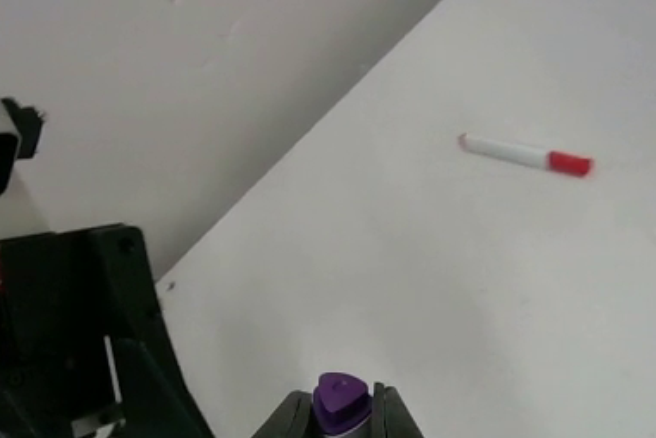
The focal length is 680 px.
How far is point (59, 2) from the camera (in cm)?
61.6
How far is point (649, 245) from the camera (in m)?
0.384
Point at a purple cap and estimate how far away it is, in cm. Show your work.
Position in the image: (341, 395)
Endpoints: (342, 375), (342, 431)
Span in the image = 431 - 375 = 56 px
Real span ~ 1.2 cm
Distance from the camera = focal length * real span / span in the image = 680 * 1.2 / 56 = 14.6 cm
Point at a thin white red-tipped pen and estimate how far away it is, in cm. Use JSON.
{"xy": [544, 159], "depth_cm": 46.3}
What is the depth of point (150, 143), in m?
0.724
